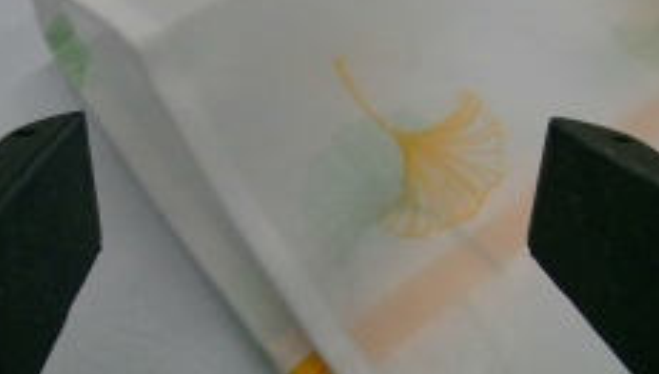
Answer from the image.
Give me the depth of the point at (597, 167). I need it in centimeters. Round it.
9
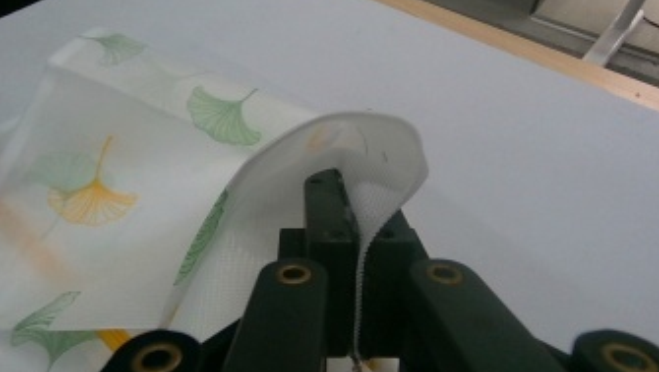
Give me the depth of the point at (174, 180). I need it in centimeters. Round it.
27
